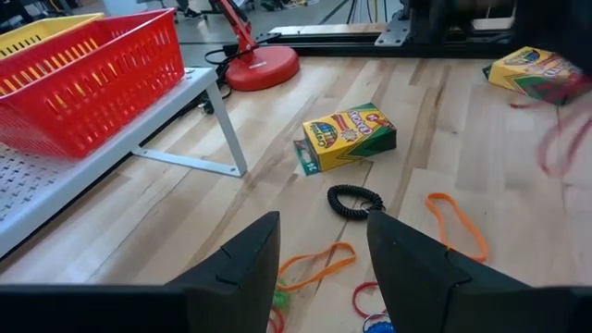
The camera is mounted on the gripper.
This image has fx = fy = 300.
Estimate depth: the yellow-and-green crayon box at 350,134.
0.354 meters.

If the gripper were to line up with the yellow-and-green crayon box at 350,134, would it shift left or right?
Right.

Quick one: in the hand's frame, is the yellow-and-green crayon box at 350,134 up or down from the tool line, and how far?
Down by 0.027 meters.

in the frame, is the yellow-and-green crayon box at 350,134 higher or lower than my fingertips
Higher.

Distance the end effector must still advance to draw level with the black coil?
0.198 meters.

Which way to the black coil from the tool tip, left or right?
Right.

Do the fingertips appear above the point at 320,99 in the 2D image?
No.

